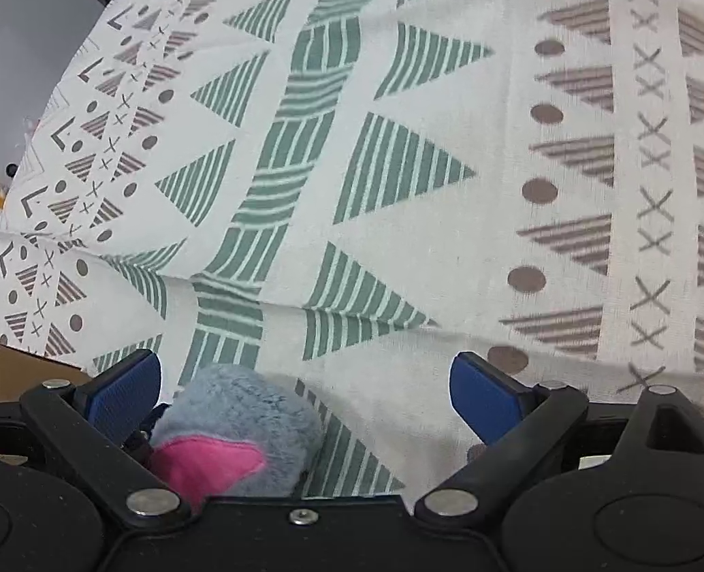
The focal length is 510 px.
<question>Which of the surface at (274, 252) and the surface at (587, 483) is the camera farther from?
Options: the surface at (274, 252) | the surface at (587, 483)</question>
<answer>the surface at (274, 252)</answer>
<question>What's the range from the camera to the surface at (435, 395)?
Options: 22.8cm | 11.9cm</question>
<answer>22.8cm</answer>
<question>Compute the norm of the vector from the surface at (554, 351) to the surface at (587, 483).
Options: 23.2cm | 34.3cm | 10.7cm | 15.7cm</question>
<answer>15.7cm</answer>
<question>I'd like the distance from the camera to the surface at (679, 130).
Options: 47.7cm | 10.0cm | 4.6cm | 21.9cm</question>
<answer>21.9cm</answer>
